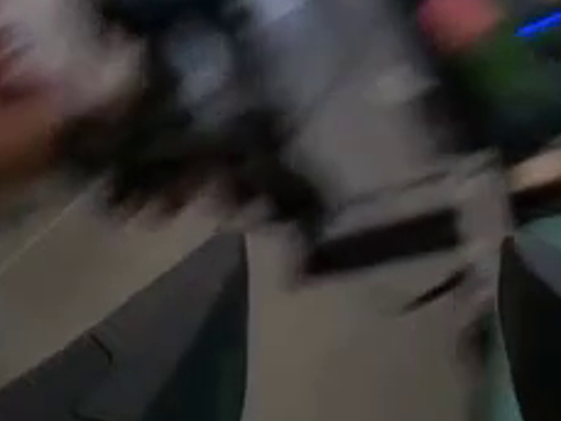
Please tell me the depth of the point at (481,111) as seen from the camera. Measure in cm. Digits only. 83.1
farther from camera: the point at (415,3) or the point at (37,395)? point at (415,3)
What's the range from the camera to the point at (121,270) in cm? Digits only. 371.3
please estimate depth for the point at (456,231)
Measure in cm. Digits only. 93.7
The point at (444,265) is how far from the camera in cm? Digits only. 92.9
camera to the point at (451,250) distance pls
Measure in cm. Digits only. 92.1
